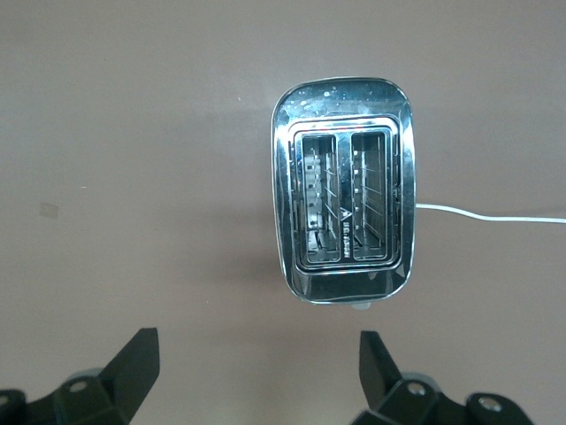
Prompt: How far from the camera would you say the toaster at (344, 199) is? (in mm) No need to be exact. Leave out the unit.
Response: 375

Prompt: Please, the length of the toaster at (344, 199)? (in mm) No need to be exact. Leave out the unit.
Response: 247

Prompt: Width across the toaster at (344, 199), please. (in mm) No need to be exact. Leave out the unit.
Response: 155

